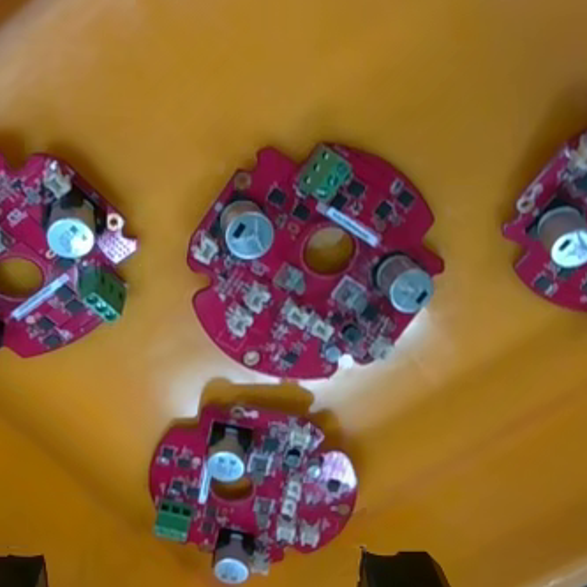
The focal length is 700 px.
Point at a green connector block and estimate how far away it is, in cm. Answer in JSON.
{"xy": [323, 173], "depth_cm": 22.8}
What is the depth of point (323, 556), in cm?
32.4
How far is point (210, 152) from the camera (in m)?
0.238
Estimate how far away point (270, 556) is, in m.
0.321
